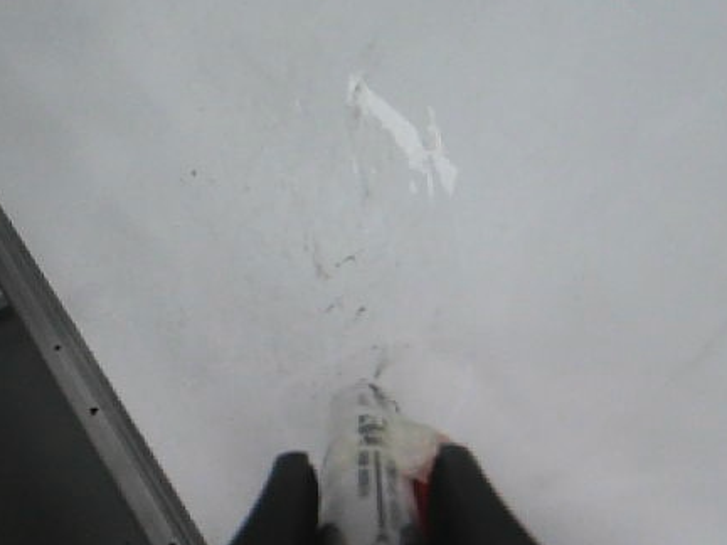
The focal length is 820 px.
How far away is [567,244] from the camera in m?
0.22

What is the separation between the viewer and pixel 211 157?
29.4 cm

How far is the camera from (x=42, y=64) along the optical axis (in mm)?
352

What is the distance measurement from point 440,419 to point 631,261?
70 mm

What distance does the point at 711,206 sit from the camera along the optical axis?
0.658 feet

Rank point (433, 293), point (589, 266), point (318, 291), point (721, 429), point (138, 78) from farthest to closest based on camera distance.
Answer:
point (138, 78), point (318, 291), point (433, 293), point (589, 266), point (721, 429)

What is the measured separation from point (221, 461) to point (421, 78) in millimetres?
142

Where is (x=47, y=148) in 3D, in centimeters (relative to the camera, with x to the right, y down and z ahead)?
(-13.0, -5.1, 34.5)

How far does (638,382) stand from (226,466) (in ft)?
0.46

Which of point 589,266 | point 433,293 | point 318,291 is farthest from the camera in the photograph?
point 318,291

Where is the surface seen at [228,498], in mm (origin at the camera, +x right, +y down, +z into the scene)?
(-46, 76, 277)

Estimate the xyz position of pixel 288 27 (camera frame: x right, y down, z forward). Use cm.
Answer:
(-2.5, -8.2, 27.9)

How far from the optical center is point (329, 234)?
0.26 meters

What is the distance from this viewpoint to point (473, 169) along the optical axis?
0.777 feet

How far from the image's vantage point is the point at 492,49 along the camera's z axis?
23.7 cm

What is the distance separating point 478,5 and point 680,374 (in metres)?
0.12

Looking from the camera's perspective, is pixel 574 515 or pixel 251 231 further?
pixel 251 231

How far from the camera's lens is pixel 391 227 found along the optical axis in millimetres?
251

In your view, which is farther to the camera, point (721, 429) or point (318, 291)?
point (318, 291)

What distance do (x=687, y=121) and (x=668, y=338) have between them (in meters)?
0.05

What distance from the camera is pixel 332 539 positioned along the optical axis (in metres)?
0.10

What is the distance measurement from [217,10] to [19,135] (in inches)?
4.61
